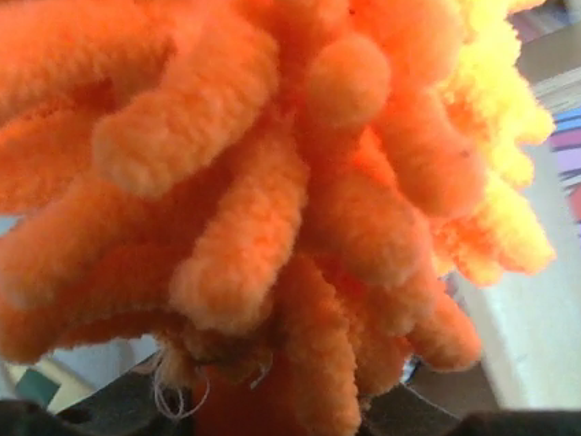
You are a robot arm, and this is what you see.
foreground pick, the spot at <328, 30> vs the spot at <154, 369> ... spot at <328, 30>
foreground pick, the spot at <557, 11> vs the spot at <318, 214> ... spot at <318, 214>
the spot at <337, 39> z-depth (centimeters) ... 6.4
depth to the spot at <293, 54> (centimeters) ... 6.5
the spot at <404, 140> camera range (centimeters) ... 6.5
